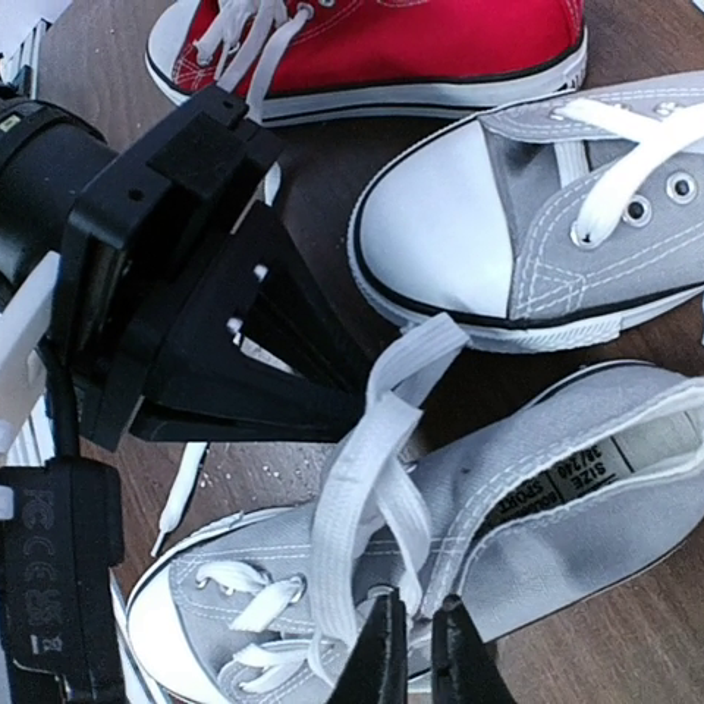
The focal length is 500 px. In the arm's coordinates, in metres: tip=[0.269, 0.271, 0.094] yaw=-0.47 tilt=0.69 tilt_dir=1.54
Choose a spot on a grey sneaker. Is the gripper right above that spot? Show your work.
Grey sneaker: at (531, 514)
Going straight down, the gripper lands at: (449, 586)
Gap right in the image ≈ 0.019 m
Gap up in the image ≈ 0.016 m
Image right, in the arm's axes = (cos(yaw), sin(yaw)) = (cos(-0.47), sin(-0.47)) = (0.892, -0.453)
Image up, in the arm's axes = (-sin(yaw), cos(yaw)) = (0.453, 0.892)
Move = gap right × image right + gap up × image up = 0.019 × (0.892, -0.453) + 0.016 × (0.453, 0.892) = (0.024, 0.006) m
Target = tip + move = (0.269, 0.271) + (0.024, 0.006) = (0.293, 0.277) m
Distance to move = √(0.024² + 0.006²) = 0.025 m
Lined up (within 0.02 m)? 0.025 ≥ 0.02, so no
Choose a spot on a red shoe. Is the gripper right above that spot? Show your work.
Red shoe: at (320, 59)
Going straight down, the gripper lands at: (449, 586)
Gap right in the image ≈ -0.054 m
Gap up in the image ≈ 0.195 m
Image right, in the arm's axes = (cos(yaw), sin(yaw)) = (cos(-0.47), sin(-0.47)) = (0.892, -0.453)
Image up, in the arm's axes = (-sin(yaw), cos(yaw)) = (0.453, 0.892)
Move = gap right × image right + gap up × image up = -0.054 × (0.892, -0.453) + 0.195 × (0.453, 0.892) = (0.040, 0.198) m
Target = tip + move = (0.269, 0.271) + (0.040, 0.198) = (0.309, 0.469) m
Distance to move = √(0.040² + 0.198²) = 0.202 m
Lined up (within 0.02 m)? 0.202 ≥ 0.02, so no
